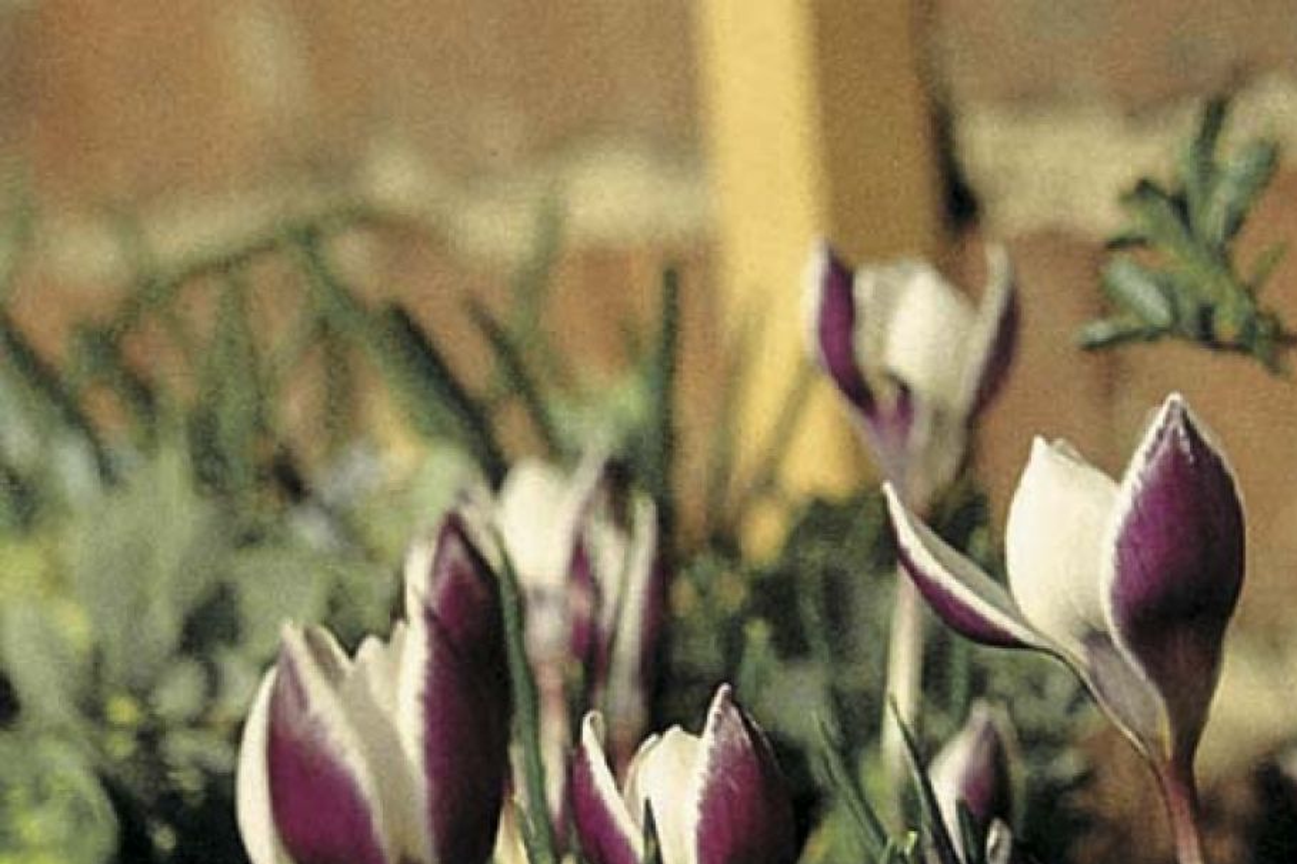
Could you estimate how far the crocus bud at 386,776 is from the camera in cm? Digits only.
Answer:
39.4
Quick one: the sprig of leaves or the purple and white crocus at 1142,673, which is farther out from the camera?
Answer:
sprig of leaves
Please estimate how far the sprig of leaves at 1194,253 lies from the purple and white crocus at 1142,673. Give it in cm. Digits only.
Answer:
8.6
